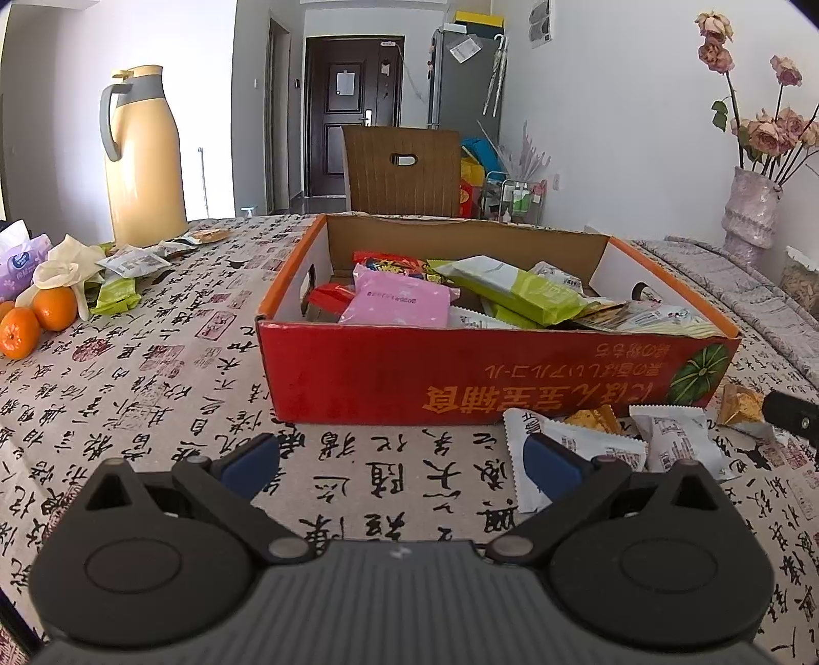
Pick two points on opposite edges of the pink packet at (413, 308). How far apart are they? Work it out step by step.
Physical size ≈ 5.9 cm
Opposite edges: (355, 295), (447, 316)
Size in the image = √((447 − 355)² + (316 − 295)²) = 94 px
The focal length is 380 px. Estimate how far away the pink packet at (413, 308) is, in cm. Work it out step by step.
Distance from the camera = focal length × physical size / size in the image = 380 × 5.9 / 94 = 23.9 cm
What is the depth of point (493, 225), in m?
0.373
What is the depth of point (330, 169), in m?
4.254
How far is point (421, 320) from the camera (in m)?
0.221
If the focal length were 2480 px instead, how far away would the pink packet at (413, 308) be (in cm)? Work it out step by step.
Distance from the camera = focal length × physical size / size in the image = 2480 × 5.9 / 94 = 155.7 cm
